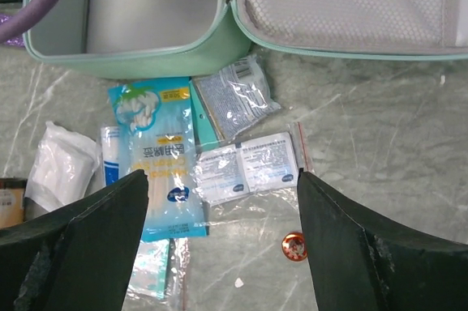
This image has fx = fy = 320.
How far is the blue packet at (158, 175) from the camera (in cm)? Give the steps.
Actual span ≈ 17.1 cm
Edge pixels: (147, 81), (166, 238)
Apparent span = √((166 - 147)² + (238 - 81)²) = 158 px
Distance from the camera = focal length × actual span / apparent span = 320 × 17.1 / 158 = 34.6 cm
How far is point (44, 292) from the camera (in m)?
0.07
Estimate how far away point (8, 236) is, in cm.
7.2
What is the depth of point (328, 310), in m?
0.10
